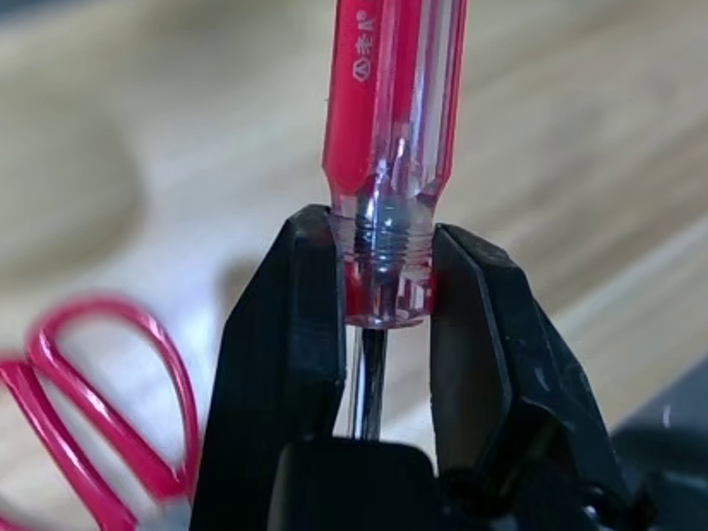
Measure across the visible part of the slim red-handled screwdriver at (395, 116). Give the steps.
Actual size ~ 2.2 cm
Endpoints: (330, 111), (453, 122)
Apparent size = sqrt((453 - 330)**2 + (122 - 111)**2) = 123 px
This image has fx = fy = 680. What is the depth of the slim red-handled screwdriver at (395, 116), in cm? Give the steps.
Depth = focal length * actual size / apparent size = 680 * 2.2 / 123 = 12.2 cm
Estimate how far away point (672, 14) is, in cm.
38.1
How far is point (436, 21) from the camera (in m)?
0.118
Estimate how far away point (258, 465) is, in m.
0.073
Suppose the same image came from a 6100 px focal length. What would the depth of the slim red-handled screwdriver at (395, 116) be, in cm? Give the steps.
Depth = focal length * actual size / apparent size = 6100 * 2.2 / 123 = 109.1 cm
